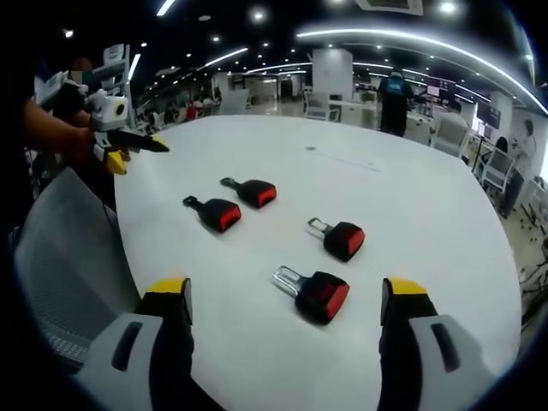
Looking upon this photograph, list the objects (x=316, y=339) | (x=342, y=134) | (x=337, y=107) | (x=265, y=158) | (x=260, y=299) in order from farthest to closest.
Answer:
(x=337, y=107) → (x=342, y=134) → (x=265, y=158) → (x=260, y=299) → (x=316, y=339)

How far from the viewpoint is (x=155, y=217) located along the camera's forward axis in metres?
0.327

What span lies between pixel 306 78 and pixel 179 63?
4.484m

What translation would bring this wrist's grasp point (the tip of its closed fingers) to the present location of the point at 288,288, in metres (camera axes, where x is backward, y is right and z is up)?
(-0.076, 0.007, -0.042)

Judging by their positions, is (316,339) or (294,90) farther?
(294,90)

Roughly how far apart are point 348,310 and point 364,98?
3877mm

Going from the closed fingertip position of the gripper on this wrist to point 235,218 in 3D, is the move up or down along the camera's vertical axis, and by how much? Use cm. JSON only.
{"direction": "up", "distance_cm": 3.5}

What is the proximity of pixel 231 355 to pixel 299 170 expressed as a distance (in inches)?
16.62

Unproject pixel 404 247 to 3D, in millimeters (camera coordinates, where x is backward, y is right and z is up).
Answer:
(-230, 199, -71)

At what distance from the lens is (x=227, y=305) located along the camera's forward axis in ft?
0.602

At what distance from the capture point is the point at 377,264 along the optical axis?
0.710 ft

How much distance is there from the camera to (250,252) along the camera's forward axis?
0.253m

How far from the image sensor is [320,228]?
0.928 feet

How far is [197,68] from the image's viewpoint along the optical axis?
15.238ft

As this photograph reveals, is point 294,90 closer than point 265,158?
No

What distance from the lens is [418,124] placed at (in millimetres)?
2094

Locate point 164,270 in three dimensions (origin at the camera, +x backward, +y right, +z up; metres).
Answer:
(-0.221, -0.172, -0.101)

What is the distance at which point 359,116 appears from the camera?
268.8cm

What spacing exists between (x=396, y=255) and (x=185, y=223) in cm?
36.7

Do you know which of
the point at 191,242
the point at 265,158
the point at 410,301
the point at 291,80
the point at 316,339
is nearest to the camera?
the point at 410,301

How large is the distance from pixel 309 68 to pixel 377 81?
219.0 centimetres

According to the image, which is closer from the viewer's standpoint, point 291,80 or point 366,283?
point 366,283

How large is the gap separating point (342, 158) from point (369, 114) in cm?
281.1

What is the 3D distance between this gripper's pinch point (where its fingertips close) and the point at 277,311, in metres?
0.079

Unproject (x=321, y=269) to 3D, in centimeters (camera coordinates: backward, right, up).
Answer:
(-22.2, 5.6, -8.7)

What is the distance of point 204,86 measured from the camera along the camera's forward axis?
510.8 cm

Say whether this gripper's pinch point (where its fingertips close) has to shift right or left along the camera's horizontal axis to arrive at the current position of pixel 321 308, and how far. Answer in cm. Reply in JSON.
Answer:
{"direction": "right", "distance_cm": 3.8}
